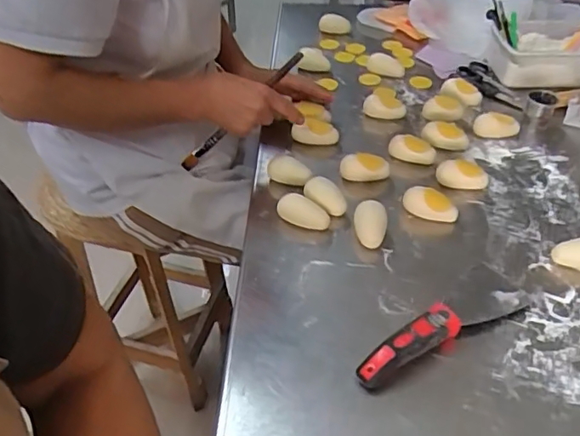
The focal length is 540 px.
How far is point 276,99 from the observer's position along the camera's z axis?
73.4 cm

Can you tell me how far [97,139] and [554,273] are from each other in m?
0.629

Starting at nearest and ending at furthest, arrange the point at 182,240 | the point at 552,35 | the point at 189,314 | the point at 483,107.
the point at 182,240, the point at 483,107, the point at 552,35, the point at 189,314

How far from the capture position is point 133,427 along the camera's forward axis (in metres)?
0.359

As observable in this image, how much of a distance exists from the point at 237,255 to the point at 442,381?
0.399 metres

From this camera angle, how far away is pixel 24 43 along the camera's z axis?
0.572 metres

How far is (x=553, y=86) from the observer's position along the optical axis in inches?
38.17

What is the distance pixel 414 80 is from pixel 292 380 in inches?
26.81

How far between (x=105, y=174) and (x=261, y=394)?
1.314 ft

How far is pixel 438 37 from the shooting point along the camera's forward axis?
3.657ft

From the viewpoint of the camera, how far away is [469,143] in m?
0.856

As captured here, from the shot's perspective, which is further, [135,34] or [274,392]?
[135,34]

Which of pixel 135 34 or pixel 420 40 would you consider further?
pixel 420 40

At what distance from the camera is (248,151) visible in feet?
3.193

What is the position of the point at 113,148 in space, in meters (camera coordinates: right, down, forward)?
(-0.249, -0.098, 0.757)

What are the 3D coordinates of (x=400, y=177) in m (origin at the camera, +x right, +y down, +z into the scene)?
(0.170, -0.062, 0.823)

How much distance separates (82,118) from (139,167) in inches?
5.20

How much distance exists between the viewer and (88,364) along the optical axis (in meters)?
0.353

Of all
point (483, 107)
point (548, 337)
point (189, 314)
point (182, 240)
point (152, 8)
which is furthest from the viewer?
point (189, 314)

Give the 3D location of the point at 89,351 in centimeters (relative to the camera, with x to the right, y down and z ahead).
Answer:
(-13.3, 8.8, 35.6)

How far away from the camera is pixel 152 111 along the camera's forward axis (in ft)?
2.166

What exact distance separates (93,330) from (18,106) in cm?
39.3

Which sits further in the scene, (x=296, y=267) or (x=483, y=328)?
(x=296, y=267)
